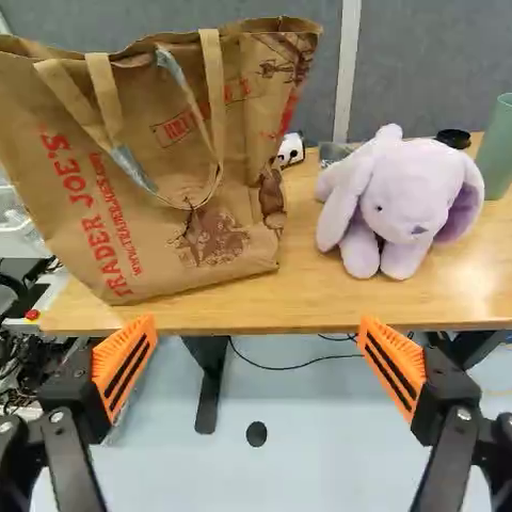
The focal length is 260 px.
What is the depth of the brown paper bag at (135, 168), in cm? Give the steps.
Actual size ≈ 30.5 cm
Endpoints: (128, 47), (144, 297)
Apparent size = √((144 − 128)² + (297 − 47)²) = 251 px
Distance from the camera = focal length × actual size ÷ apparent size = 260 × 30.5 ÷ 251 = 31.6 cm
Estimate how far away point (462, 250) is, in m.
0.394
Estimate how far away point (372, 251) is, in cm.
36.9
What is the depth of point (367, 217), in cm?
33.9
